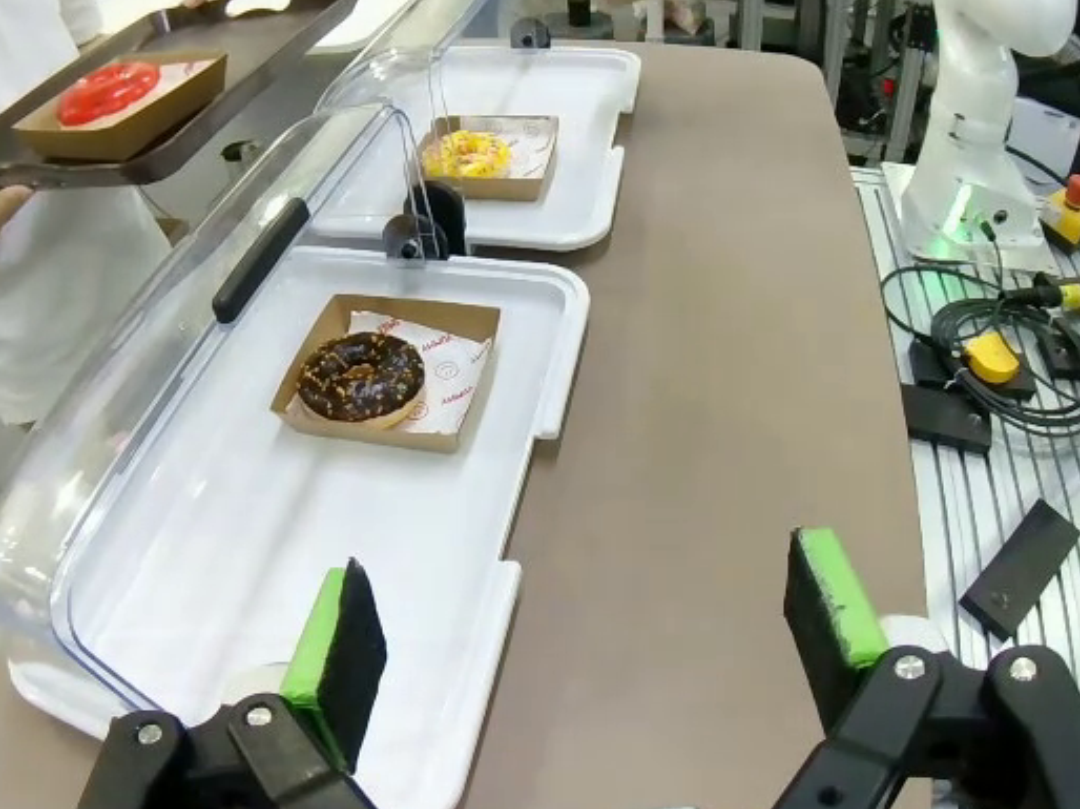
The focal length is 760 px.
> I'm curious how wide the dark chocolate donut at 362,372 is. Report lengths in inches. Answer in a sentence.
The dark chocolate donut at 362,372 is roughly 3.7 in across.
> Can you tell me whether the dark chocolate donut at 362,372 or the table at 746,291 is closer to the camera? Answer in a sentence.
Of the dark chocolate donut at 362,372 and the table at 746,291, nearest the camera position is the dark chocolate donut.
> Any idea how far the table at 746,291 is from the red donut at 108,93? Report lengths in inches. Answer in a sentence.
The Euclidean distance from the table at 746,291 to the red donut at 108,93 measures 21.2 in.
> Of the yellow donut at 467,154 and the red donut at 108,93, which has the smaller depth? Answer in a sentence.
Depth-wise, of the yellow donut at 467,154 and the red donut at 108,93, the nearer is the red donut.
